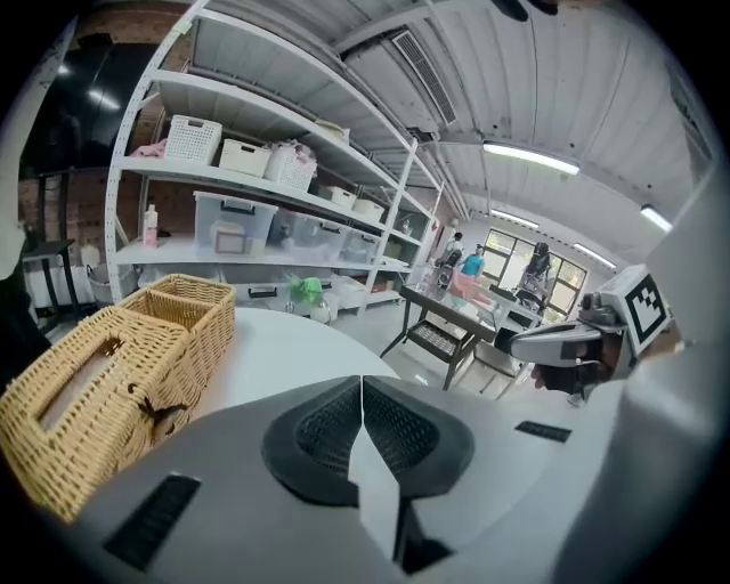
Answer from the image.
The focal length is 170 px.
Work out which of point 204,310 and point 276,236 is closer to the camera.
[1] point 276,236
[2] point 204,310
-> 2
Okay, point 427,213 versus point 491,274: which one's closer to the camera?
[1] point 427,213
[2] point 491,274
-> 1
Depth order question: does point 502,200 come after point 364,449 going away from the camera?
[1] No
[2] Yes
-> 2
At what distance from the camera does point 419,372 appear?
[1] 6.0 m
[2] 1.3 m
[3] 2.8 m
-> 2
